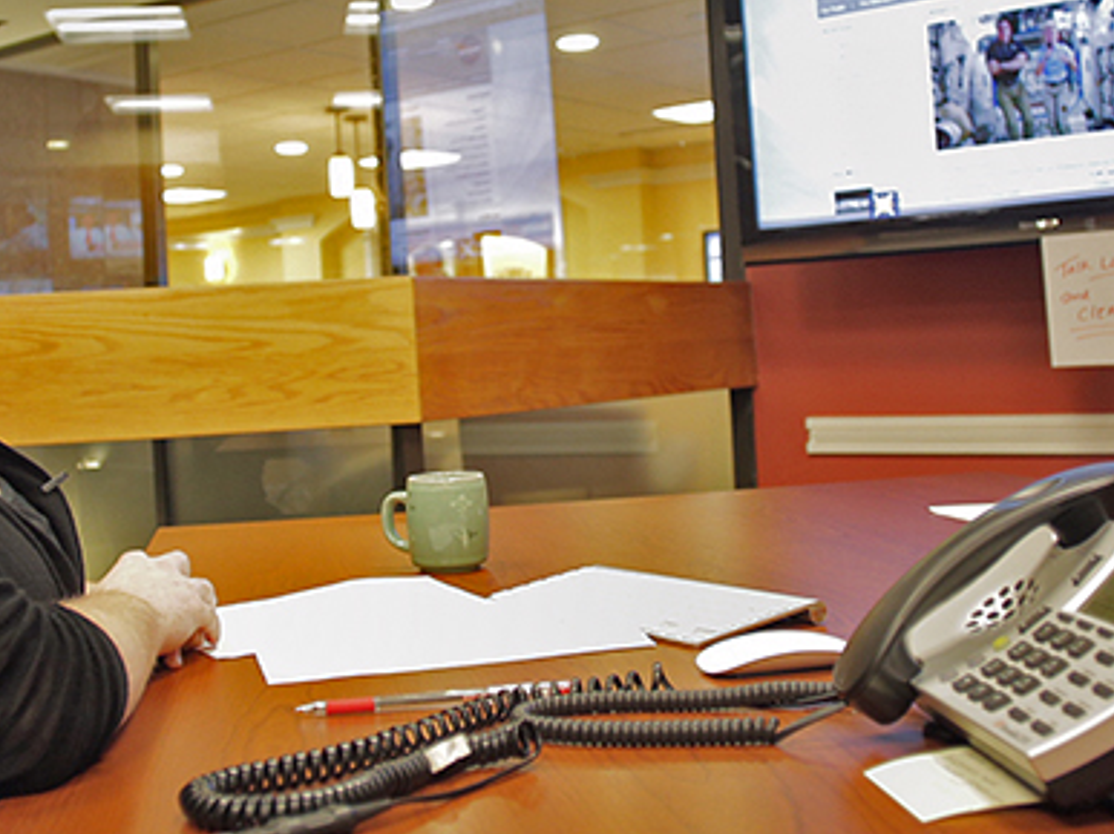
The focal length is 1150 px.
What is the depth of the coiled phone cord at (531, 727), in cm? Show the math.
Edge pixels: (181, 789), (831, 685)
Real size ≈ 36.2 cm
Size in the image = √((831 - 181)² + (789 - 685)²) = 658 px
Distance = focal length · real size / size in the image = 1150 · 36.2 / 658 = 63.3 cm
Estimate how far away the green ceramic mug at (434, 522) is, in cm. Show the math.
Edge pixels: (379, 521), (489, 521)
Real size ≈ 10.8 cm
Size in the image = 489 - 379 = 110 px
Distance = focal length · real size / size in the image = 1150 · 10.8 / 110 = 112.9 cm
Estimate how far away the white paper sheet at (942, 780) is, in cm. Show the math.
Edge pixels: (865, 772), (1041, 800)
Real size ≈ 8.6 cm
Size in the image = √((1041 - 865)² + (800 - 772)²) = 178 px
Distance = focal length · real size / size in the image = 1150 · 8.6 / 178 = 55.6 cm
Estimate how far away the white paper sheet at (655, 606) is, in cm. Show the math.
Edge pixels: (490, 598), (820, 613)
Real size ≈ 26.9 cm
Size in the image = √((820 - 490)² + (613 - 598)²) = 330 px
Distance = focal length · real size / size in the image = 1150 · 26.9 / 330 = 93.7 cm
